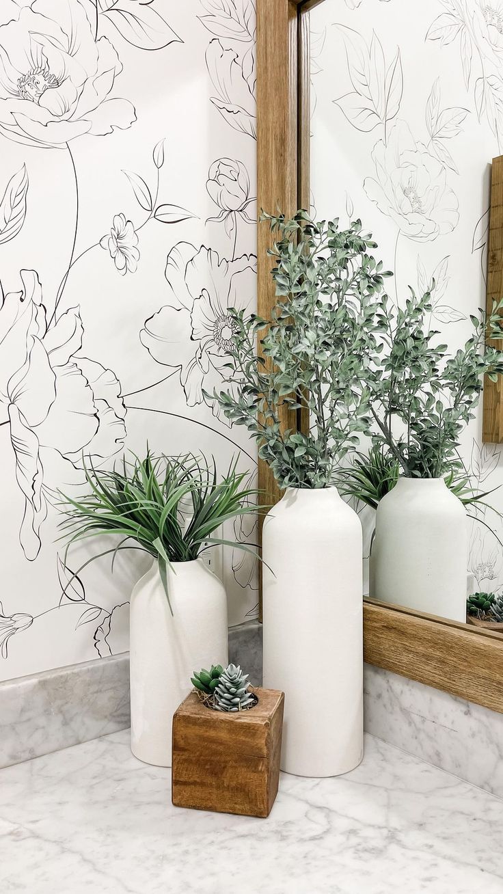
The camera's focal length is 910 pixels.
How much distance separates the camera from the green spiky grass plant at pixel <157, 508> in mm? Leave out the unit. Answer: 901
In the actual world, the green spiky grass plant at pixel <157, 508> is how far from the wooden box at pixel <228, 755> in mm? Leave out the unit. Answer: 243
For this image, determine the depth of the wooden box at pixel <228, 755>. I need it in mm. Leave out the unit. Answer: 814
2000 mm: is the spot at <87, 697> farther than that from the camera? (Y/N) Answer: N.
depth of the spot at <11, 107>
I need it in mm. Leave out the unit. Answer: 878
